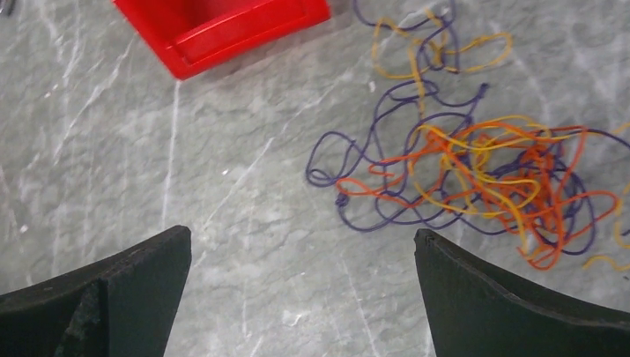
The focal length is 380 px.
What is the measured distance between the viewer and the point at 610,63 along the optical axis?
0.25m

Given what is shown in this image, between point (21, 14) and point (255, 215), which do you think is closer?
point (255, 215)

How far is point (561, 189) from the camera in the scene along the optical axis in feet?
0.83

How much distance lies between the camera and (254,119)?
29.6 centimetres

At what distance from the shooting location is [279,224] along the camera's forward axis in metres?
0.29

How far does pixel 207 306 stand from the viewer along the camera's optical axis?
0.31 meters

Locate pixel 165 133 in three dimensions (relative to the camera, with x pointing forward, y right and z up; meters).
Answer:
(0.311, -0.122, 0.036)

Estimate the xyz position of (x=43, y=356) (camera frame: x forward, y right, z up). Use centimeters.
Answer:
(6.9, -5.0, -3.3)

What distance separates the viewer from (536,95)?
0.26m

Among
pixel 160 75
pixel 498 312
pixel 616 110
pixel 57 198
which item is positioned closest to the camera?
pixel 498 312

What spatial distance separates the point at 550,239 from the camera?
25.6cm

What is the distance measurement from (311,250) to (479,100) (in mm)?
161

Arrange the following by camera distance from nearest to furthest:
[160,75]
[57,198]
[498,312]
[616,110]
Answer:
[498,312], [616,110], [160,75], [57,198]

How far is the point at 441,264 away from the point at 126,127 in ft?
0.95

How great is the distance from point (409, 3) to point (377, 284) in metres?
0.20

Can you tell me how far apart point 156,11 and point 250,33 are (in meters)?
0.07

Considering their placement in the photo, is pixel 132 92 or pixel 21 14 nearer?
pixel 132 92

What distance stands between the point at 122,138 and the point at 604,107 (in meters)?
0.36

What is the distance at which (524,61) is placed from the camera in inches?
10.18

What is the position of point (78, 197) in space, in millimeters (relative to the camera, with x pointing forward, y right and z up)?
(329, -205, -17)

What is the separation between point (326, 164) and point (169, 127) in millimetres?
133

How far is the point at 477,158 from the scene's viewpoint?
0.26m
